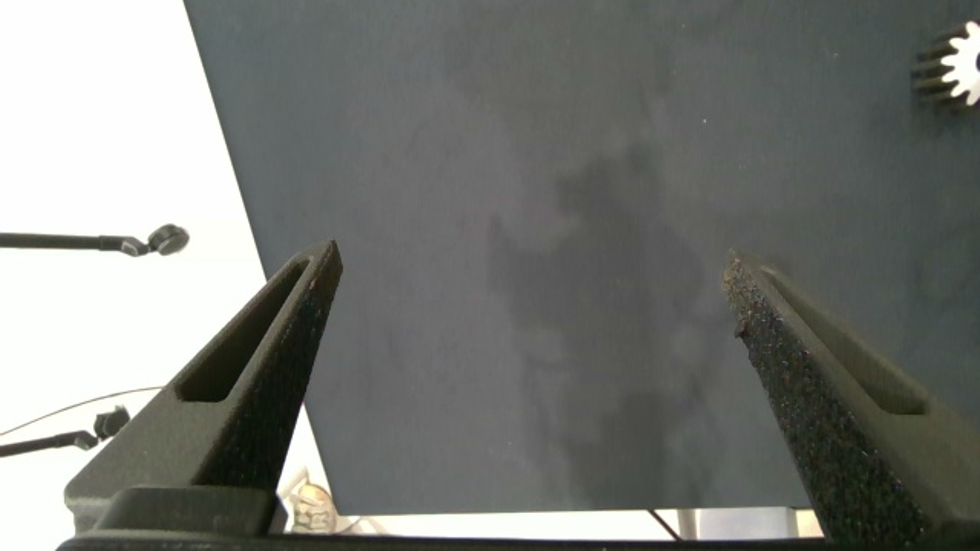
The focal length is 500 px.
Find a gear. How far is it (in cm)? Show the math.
Position in the image: (947, 69)
Edge pixels: (946, 32), (946, 103)
Size in the image = 103 - 32 = 71 px
True size ≈ 3.3 cm
Depth = focal length * true size / size in the image = 500 * 3.3 / 71 = 23.2 cm
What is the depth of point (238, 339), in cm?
8.8
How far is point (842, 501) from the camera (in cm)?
8.0
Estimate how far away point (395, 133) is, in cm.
32.5
